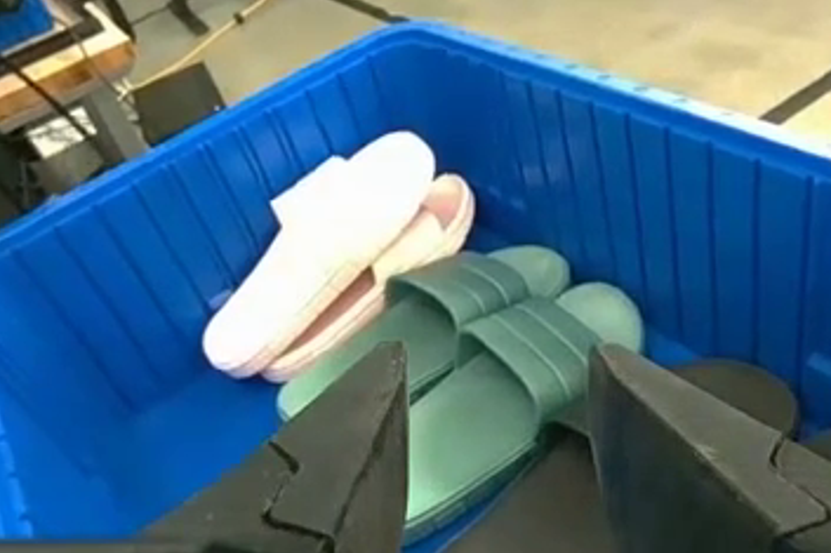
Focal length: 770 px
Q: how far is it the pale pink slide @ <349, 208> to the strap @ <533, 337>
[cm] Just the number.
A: 18
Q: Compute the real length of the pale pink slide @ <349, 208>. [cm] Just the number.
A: 24
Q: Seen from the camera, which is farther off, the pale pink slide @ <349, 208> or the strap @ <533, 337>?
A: pale pink slide
